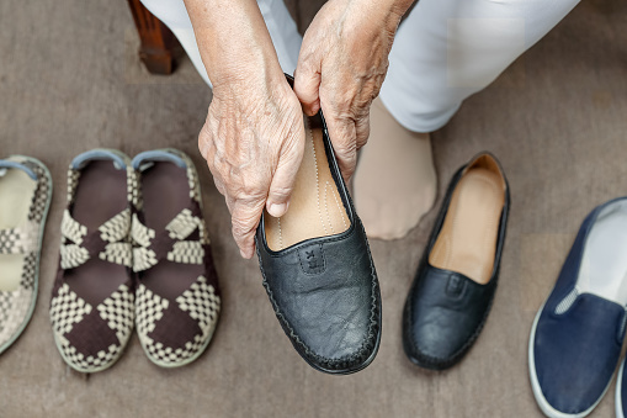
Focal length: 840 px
estimated width of the pair of slippers at <133, 260>:
16.1 centimetres
the black flat shoe at <322, 266> measured width:
9.1 centimetres
width of the checkered pattern slipper at <95, 263> in scene:
7.4 centimetres
the checkered pattern slipper at <95, 263> max extent:
23.7 centimetres
